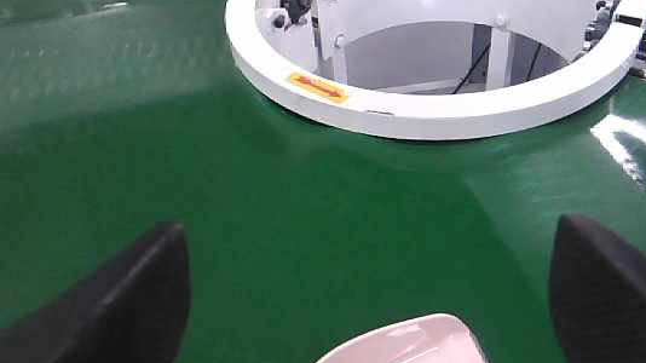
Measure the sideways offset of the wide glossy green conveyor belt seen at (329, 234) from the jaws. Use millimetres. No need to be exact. Left by 33 mm.
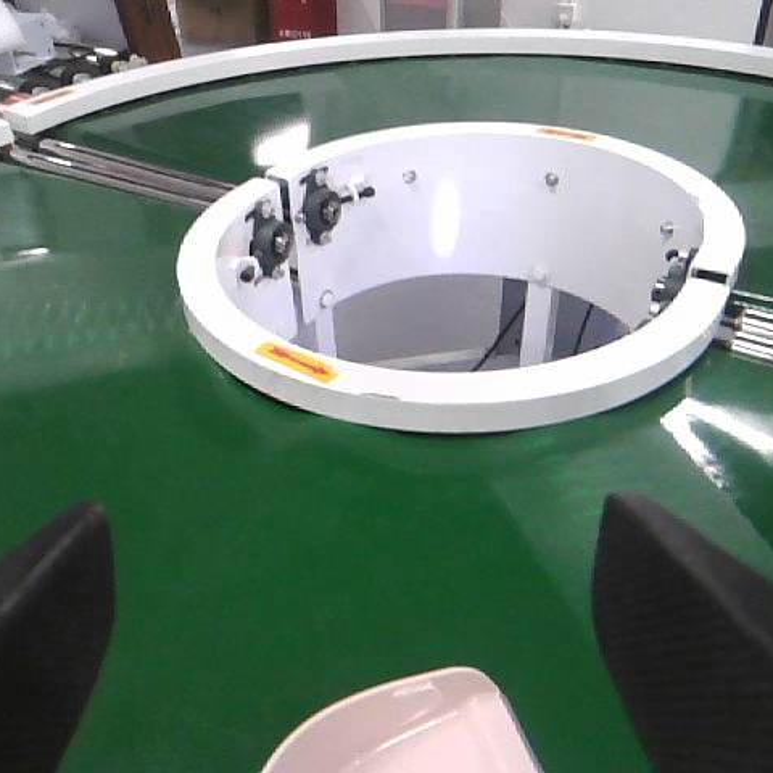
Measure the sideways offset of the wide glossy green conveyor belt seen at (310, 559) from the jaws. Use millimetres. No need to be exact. Left by 27 mm.
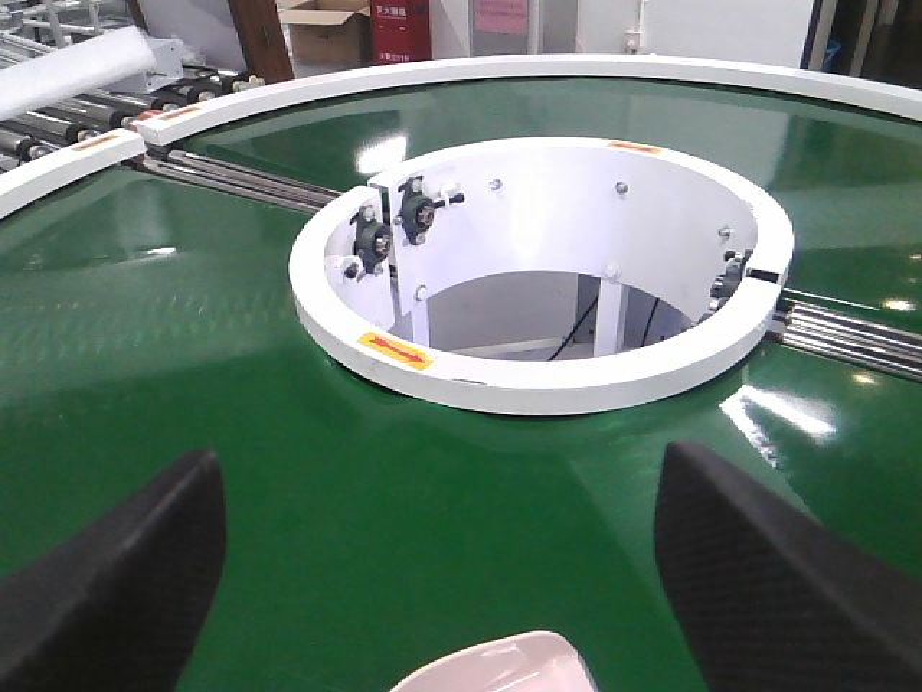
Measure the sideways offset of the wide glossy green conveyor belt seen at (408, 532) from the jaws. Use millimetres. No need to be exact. Left by 21 mm.
